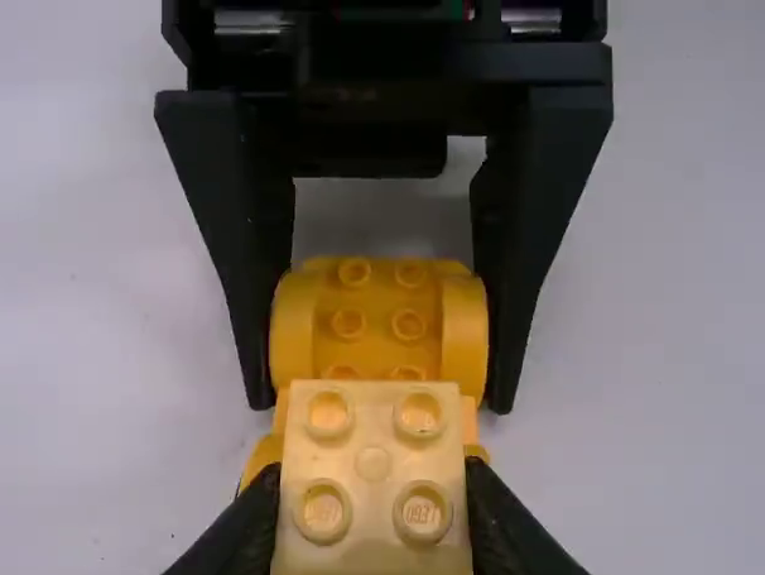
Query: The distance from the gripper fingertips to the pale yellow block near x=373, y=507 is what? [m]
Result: approx 0.014 meters
